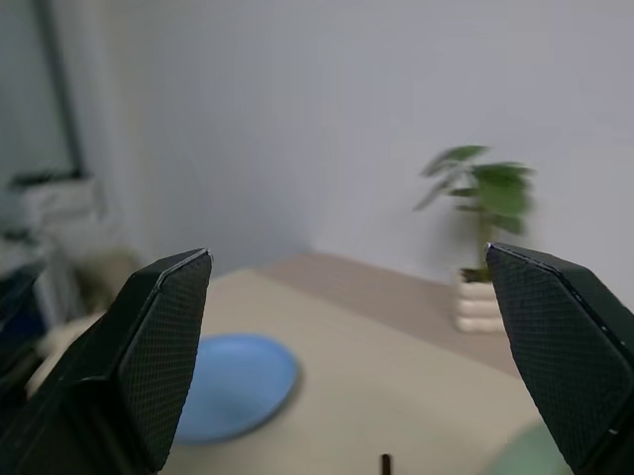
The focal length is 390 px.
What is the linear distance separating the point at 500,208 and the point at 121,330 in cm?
54.0

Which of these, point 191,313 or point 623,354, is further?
point 191,313

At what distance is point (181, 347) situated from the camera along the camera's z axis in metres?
0.08

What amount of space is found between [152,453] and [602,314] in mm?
80

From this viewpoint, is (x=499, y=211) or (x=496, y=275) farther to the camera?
(x=499, y=211)

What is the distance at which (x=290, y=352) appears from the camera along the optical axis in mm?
552

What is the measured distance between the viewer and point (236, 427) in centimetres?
39.9

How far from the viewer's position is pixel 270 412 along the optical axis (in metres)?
0.43

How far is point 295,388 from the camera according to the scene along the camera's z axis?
472mm

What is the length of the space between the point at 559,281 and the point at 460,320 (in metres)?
0.55

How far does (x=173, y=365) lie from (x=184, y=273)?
0.02m

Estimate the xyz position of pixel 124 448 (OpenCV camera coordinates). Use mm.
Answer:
(-30, 34, 61)

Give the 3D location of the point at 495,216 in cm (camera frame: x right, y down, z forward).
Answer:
(26.4, -3.1, 56.0)

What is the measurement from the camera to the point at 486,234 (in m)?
0.58

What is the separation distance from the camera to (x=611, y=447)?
0.06 metres

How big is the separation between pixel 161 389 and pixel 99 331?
0.02m

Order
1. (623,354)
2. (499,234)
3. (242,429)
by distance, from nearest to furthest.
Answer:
1. (623,354)
2. (242,429)
3. (499,234)

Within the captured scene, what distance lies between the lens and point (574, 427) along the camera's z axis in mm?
68

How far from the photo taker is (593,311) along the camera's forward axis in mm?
65

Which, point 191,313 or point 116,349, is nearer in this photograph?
point 116,349

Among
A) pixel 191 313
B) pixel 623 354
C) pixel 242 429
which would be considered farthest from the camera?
pixel 242 429

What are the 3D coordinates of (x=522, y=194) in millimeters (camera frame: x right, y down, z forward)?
(292, -60, 538)

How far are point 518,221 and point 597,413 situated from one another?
0.54m
